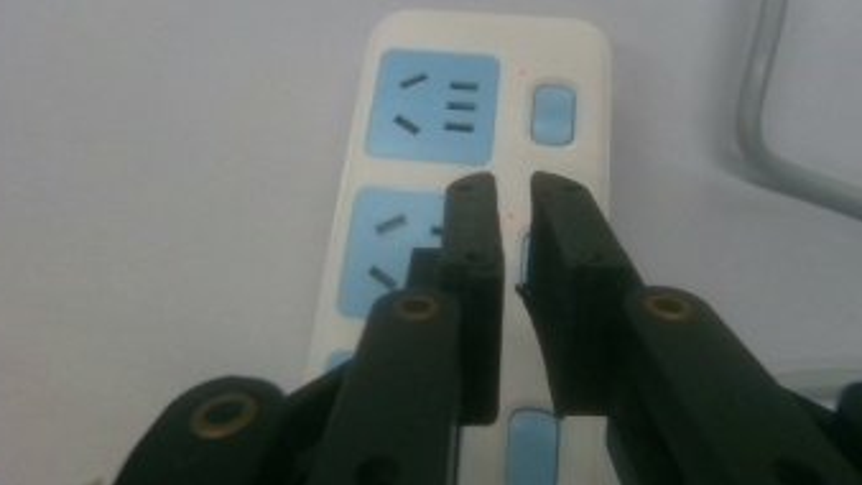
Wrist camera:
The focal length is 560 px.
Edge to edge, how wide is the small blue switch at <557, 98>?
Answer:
roughly 11 mm
